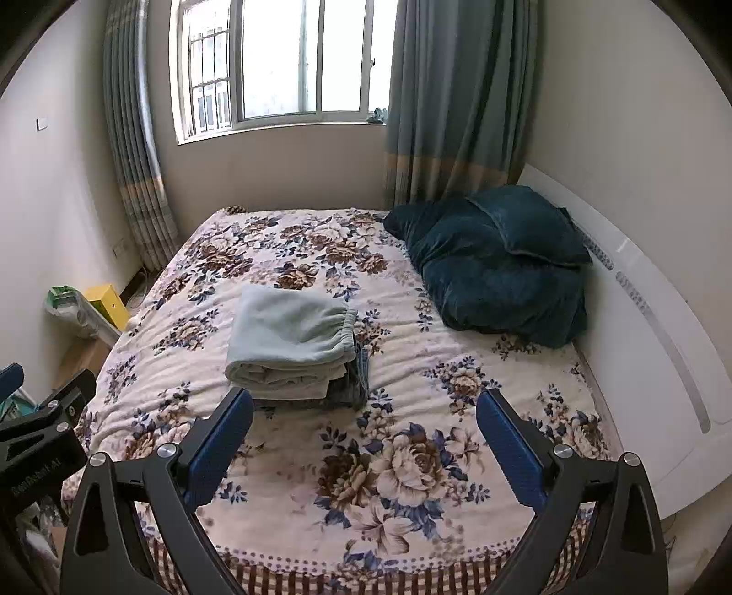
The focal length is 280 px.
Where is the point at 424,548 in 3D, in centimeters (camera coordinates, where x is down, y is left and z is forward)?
(53.9, -13.2, 45.4)

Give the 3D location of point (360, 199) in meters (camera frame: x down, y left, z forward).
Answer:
(-0.730, 0.039, 1.747)

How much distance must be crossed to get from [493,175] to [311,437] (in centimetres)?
172.8

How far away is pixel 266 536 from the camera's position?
44.7 centimetres

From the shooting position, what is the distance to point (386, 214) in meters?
1.50

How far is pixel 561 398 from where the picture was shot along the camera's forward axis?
2.465ft

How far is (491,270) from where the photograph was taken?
0.89 meters

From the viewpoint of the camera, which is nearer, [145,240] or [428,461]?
[428,461]

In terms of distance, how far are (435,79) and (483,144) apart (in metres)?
0.49

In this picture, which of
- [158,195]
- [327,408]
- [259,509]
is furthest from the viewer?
[158,195]

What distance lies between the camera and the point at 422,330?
3.124 feet

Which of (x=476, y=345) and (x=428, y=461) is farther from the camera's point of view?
(x=476, y=345)

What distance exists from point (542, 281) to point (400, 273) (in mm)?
570

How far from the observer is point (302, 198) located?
5.694 ft

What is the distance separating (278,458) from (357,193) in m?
1.59

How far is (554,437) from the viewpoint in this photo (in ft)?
2.13

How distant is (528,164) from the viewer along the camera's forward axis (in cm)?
135.7

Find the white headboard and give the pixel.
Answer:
(654,347)
